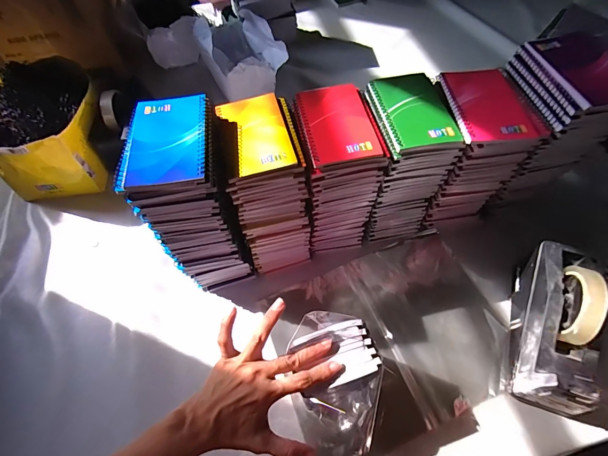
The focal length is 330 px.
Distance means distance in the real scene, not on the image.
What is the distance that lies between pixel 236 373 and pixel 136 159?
9.59 inches

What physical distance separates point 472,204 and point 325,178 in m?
0.28

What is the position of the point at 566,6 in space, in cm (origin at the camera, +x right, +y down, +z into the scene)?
(67.9, -57.4, 85.7)

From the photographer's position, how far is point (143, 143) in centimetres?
36.4

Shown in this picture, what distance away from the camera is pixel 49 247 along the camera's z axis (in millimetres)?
579

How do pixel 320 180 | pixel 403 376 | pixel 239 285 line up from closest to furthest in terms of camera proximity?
1. pixel 320 180
2. pixel 403 376
3. pixel 239 285

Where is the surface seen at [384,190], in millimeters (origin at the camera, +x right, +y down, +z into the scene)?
(110, -51, 450)

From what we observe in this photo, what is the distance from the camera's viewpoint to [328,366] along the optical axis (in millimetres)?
348

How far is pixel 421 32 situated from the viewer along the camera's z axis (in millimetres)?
854

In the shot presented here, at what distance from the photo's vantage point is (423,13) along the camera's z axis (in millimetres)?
894

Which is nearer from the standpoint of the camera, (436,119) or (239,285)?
(436,119)

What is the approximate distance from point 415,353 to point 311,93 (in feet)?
1.29

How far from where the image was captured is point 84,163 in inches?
23.37

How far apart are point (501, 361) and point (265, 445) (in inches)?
13.90

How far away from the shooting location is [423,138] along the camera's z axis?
391 millimetres

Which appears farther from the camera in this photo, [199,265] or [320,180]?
[199,265]

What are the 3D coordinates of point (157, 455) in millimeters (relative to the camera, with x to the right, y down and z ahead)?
(-131, 203, 296)

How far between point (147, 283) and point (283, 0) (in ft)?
2.27

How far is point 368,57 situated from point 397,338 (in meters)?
0.68

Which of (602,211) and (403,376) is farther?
(602,211)

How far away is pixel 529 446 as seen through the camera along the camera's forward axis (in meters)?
0.41

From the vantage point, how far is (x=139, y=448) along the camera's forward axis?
0.973 ft

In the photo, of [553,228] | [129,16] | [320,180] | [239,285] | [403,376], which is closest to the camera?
[320,180]
